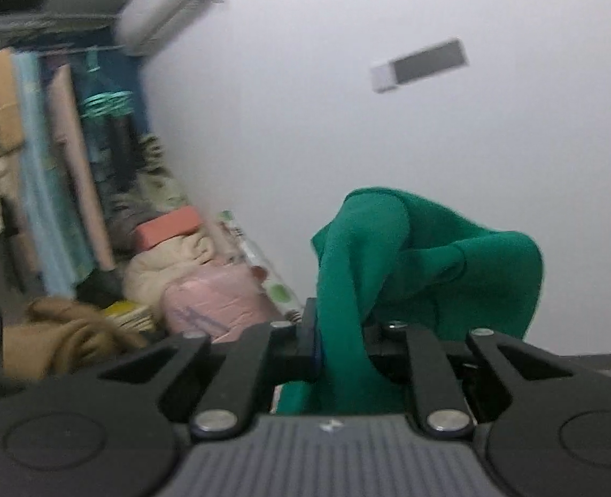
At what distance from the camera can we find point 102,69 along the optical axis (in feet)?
5.79

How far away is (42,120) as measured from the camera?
137.8cm

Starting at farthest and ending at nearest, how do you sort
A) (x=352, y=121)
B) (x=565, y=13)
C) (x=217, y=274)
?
1. (x=217, y=274)
2. (x=352, y=121)
3. (x=565, y=13)

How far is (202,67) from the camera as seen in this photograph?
1837mm

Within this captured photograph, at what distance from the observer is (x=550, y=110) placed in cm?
102.0

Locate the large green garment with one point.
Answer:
[434, 266]

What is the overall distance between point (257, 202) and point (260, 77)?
0.59 metres

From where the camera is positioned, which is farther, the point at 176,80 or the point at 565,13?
the point at 176,80

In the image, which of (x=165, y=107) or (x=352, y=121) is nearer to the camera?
(x=352, y=121)

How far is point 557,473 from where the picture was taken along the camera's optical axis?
4.0 centimetres

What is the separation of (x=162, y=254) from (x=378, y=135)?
1126 millimetres

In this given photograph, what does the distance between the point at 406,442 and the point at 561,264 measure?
54.71 inches

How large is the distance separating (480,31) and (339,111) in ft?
2.07

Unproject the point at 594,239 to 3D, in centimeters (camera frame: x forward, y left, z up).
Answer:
(105.1, -94.9, 0.5)

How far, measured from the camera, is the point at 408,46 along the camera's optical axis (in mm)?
1233

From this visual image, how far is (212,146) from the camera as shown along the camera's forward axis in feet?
6.42

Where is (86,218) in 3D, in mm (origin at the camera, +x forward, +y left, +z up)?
(1483, 926, 104)

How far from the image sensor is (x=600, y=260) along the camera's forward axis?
105.4cm
